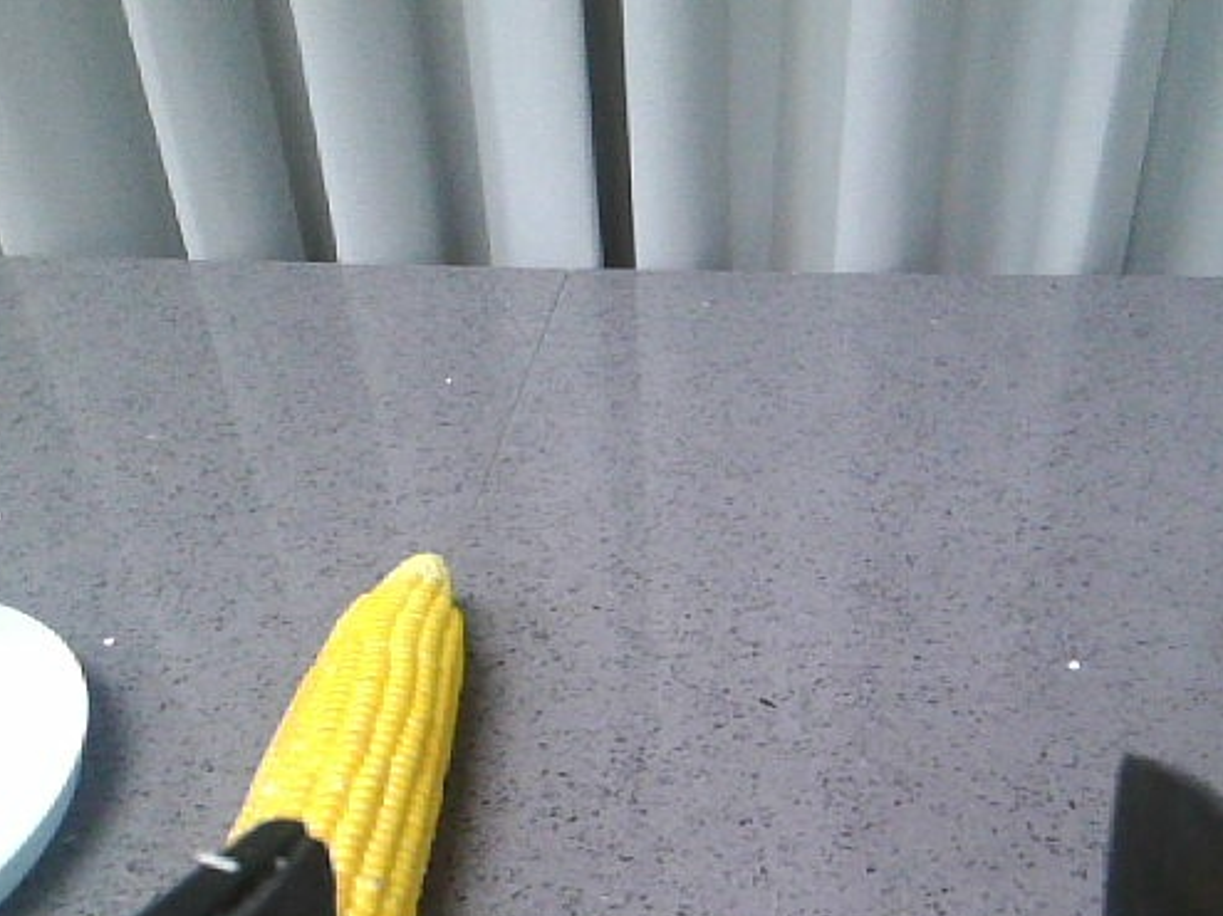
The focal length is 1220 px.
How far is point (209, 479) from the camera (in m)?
0.517
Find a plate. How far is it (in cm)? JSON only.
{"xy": [6, 704], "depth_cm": 39.0}
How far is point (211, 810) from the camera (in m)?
0.366
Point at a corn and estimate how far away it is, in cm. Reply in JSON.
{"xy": [352, 766], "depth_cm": 31.7}
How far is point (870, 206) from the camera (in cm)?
67.5
